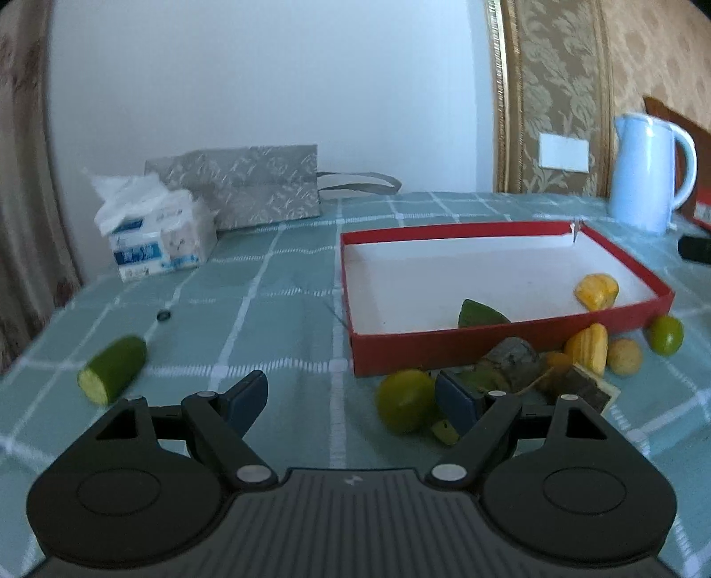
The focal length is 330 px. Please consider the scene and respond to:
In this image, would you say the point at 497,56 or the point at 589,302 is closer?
the point at 589,302

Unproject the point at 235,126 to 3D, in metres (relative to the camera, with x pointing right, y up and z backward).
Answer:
(-0.291, 0.419, -0.710)

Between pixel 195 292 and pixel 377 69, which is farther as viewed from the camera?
pixel 377 69

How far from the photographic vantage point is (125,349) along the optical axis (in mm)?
216

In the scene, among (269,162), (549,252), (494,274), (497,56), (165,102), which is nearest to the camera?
(494,274)

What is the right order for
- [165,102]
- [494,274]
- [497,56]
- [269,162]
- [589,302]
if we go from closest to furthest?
1. [589,302]
2. [494,274]
3. [269,162]
4. [497,56]
5. [165,102]

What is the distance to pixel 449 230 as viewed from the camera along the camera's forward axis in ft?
1.212

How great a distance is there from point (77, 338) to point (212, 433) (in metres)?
0.325

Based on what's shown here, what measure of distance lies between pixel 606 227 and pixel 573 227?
7.33 inches

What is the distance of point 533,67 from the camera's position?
0.583 meters

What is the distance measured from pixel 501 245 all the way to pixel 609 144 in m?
0.728

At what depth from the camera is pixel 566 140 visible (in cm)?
67.1

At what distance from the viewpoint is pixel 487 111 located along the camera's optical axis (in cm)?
67.1

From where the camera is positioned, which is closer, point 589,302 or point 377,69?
point 589,302

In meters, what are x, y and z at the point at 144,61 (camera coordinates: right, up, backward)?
(-0.556, 0.624, -0.582)

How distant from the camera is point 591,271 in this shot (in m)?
0.318

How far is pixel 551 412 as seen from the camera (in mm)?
85

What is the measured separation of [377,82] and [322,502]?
2.763 ft

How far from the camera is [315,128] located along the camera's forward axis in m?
0.731

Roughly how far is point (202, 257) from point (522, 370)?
1.261 ft

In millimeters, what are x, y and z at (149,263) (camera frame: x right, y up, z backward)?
(-269, 43, -381)

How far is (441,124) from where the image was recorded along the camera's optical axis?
0.740 metres

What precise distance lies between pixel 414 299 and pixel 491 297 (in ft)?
0.238
